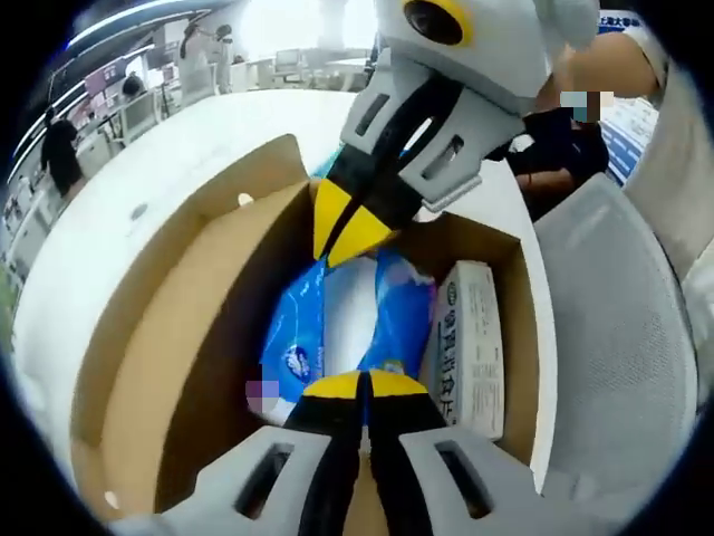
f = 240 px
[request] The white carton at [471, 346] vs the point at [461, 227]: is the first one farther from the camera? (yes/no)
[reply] no
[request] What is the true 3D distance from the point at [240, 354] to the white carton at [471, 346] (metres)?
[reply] Approximately 0.125 m.
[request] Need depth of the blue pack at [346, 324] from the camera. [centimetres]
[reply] That's 12.9 cm.
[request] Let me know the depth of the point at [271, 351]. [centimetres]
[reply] Close to 11.5 cm.
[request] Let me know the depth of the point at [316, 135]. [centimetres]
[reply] That's 38.4 cm.
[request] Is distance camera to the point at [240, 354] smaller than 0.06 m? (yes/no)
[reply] no
